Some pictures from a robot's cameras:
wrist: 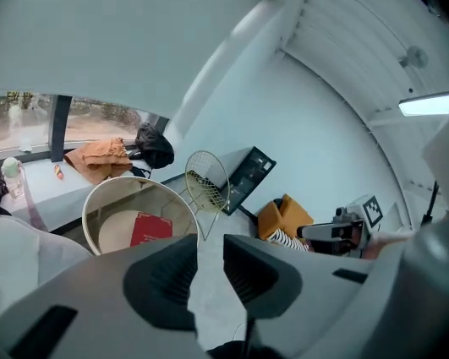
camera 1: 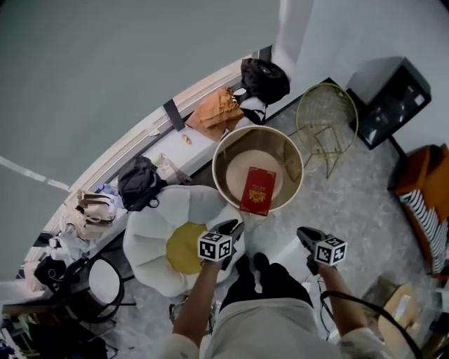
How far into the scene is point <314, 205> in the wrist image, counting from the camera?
2.08 m.
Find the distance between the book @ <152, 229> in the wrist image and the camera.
0.47 m.
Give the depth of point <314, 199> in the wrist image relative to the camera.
2.06 m.
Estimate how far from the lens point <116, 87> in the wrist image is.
0.43 m.
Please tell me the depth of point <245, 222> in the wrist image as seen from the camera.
2.07 m.
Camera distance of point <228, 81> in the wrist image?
1.09 m.
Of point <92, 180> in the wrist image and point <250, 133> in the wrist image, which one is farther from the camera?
Point <250, 133> in the wrist image.
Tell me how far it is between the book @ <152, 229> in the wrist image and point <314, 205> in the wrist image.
2.53 m.
